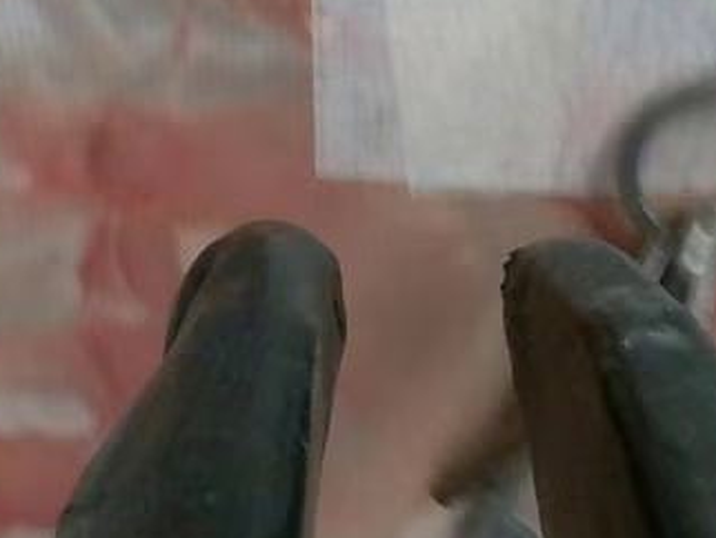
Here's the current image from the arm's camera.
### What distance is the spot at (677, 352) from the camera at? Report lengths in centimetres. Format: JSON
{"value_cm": 7.0}

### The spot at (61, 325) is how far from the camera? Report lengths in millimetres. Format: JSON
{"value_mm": 154}

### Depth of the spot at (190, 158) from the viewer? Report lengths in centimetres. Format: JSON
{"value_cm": 13.4}

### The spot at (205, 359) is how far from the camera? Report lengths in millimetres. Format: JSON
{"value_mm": 69}

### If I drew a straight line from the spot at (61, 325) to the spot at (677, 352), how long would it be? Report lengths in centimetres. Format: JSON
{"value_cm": 11.3}

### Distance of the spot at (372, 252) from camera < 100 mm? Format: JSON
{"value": false}

